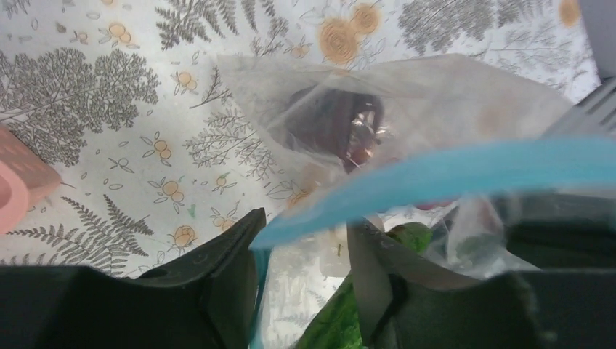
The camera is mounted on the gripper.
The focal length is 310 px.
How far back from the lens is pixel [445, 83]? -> 36.4cm
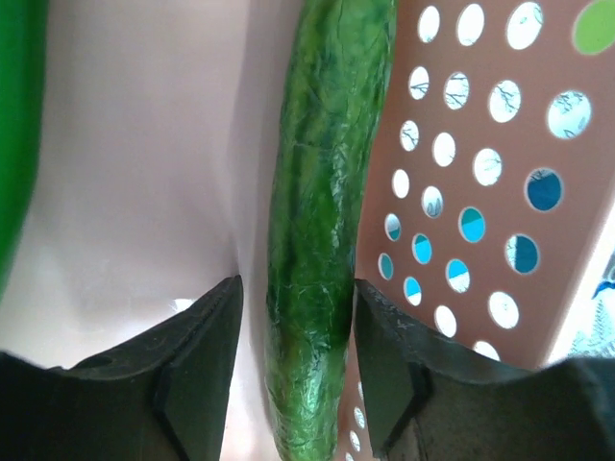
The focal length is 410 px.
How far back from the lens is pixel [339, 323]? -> 12.6cm
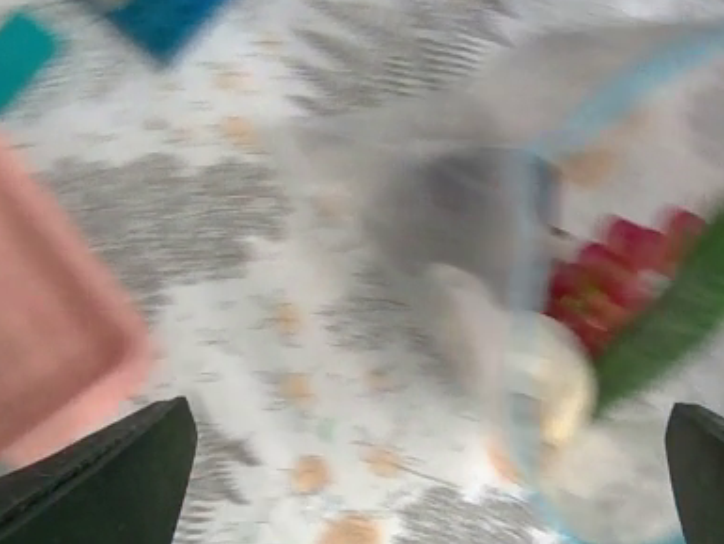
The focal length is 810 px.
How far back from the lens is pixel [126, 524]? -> 11.9cm
